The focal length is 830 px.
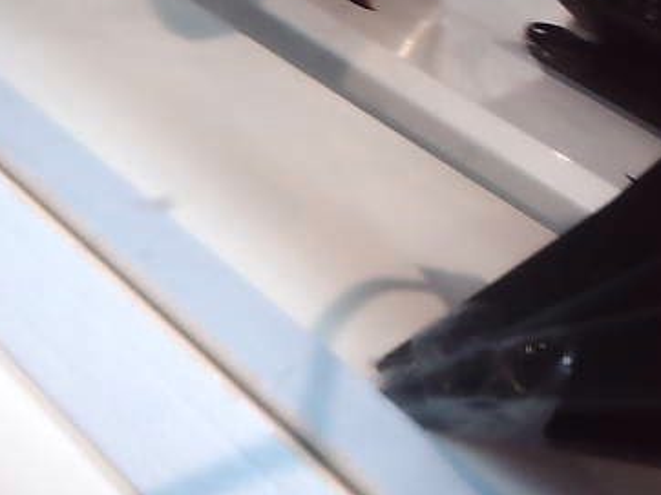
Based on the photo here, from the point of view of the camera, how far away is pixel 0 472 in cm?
10.9

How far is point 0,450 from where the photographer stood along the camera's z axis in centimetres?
11.0

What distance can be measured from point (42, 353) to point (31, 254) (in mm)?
15

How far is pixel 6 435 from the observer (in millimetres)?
110

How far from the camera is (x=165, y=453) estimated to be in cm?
10.3

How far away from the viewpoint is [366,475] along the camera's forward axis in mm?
100

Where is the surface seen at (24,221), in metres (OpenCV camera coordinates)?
(-0.045, -0.004, 0.120)

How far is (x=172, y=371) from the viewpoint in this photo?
0.349ft

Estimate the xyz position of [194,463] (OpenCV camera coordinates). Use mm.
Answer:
(-17, 27, 101)

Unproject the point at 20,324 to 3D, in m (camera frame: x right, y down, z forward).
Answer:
(-0.043, 0.011, 0.113)

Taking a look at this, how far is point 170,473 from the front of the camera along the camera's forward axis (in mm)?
102

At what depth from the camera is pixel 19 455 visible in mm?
109

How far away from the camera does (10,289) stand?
11.6 cm
